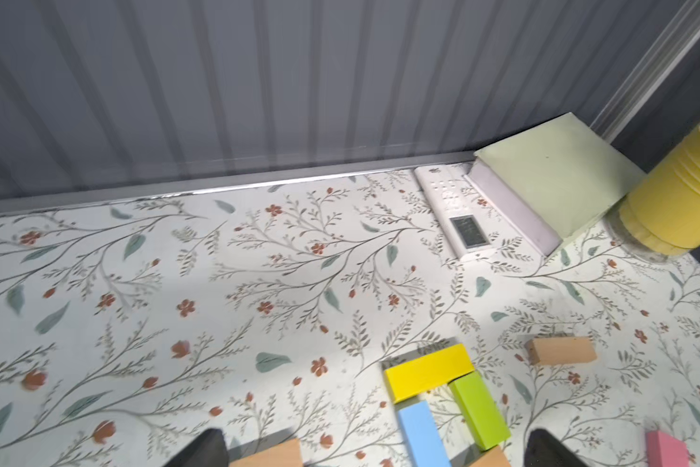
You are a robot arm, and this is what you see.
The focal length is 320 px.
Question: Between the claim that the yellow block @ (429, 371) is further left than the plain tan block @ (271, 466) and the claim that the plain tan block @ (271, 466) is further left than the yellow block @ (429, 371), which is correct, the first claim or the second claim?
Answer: the second claim

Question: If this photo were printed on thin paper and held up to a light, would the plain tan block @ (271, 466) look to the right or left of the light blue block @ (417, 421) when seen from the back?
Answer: right

